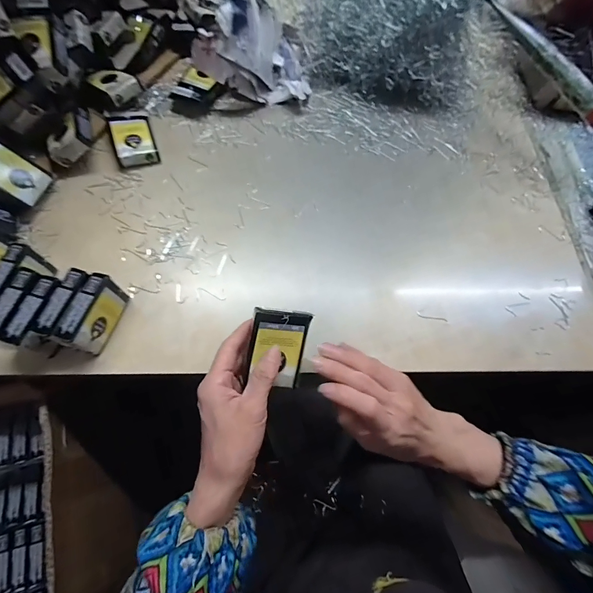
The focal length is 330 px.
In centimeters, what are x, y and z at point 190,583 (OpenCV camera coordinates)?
(-7.4, 20.0, 23.2)

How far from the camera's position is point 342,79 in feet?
1.75

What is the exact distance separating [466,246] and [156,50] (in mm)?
548

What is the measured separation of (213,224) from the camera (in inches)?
17.10

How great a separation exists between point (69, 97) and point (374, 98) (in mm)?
440

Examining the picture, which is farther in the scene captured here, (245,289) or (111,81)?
(111,81)

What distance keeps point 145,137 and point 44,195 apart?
0.15 meters

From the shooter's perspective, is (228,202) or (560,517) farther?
(228,202)

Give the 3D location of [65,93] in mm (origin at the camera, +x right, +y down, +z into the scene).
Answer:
(-297, -261, 427)

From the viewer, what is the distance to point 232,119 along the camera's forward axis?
50.9cm

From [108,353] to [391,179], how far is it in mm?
430

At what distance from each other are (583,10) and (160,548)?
0.85 m

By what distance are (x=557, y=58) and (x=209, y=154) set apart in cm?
46.5

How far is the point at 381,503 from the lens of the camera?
1.616 feet

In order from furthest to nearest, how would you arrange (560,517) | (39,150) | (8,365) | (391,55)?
(391,55), (39,150), (8,365), (560,517)

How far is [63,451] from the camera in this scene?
0.40m

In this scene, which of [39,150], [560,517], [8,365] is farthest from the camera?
[39,150]

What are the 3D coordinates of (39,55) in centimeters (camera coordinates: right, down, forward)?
(-28.9, -27.0, 37.3)

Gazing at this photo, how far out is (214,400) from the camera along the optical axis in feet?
0.89

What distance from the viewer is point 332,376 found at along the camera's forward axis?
0.933ft

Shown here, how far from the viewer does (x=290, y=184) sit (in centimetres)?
46.9

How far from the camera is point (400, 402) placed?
0.29 m

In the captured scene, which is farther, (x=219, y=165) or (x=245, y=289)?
(x=219, y=165)
